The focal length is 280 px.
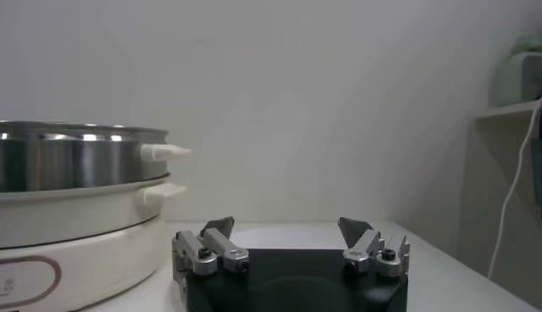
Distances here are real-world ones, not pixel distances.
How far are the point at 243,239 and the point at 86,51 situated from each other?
61.7 cm

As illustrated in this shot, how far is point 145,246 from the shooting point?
1.283ft

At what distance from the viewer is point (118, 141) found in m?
0.35

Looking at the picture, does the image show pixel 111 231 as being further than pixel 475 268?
No

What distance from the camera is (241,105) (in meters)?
0.71

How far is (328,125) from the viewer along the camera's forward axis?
2.362 feet

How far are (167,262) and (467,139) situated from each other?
77.4 centimetres

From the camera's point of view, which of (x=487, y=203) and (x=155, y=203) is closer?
(x=155, y=203)

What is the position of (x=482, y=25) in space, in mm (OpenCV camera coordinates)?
(537, -338, 708)

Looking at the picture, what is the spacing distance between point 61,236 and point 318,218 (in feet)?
1.83

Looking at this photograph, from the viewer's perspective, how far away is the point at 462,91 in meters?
0.72

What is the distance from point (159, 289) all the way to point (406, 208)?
62.5 centimetres

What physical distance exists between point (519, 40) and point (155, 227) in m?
0.94

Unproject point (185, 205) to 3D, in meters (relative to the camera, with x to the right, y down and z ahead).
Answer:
(-0.232, 0.126, 0.721)

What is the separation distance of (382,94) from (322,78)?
0.16m

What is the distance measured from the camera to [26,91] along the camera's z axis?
0.70 metres

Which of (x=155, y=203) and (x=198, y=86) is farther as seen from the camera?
(x=198, y=86)

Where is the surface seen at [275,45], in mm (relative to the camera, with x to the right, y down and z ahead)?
(4, -285, 706)

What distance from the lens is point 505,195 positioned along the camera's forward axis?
0.74 metres

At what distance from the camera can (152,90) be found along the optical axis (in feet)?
2.32

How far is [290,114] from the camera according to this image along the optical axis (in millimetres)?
717
